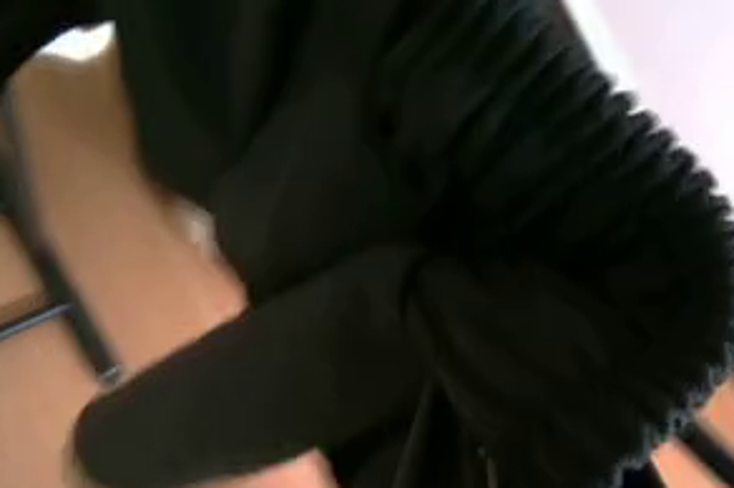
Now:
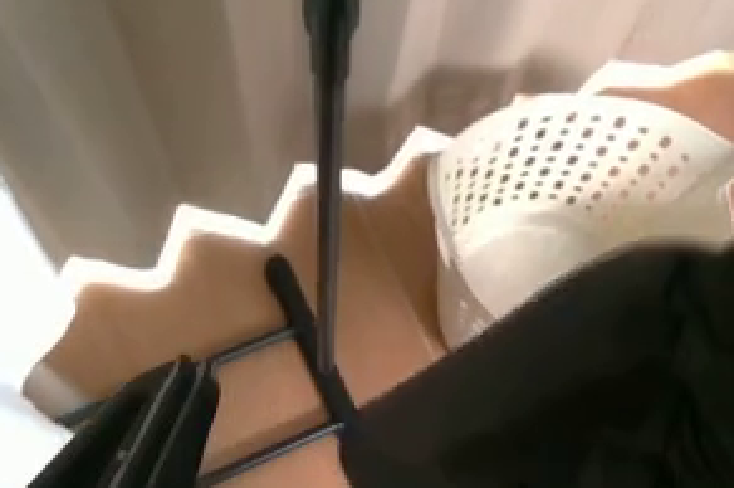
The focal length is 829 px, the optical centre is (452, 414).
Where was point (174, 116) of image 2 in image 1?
out of view
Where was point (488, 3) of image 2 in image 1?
out of view
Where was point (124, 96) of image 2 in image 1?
out of view
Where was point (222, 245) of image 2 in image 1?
out of view
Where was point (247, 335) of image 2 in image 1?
out of view
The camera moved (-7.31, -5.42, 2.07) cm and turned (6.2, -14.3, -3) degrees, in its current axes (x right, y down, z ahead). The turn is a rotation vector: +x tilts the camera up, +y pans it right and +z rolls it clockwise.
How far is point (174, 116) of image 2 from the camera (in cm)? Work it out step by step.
In image 1: out of view, so can't triangulate
Estimated depth: about 102.2 cm
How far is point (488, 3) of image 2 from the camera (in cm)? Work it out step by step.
In image 1: out of view, so can't triangulate
Estimated depth: about 110.1 cm
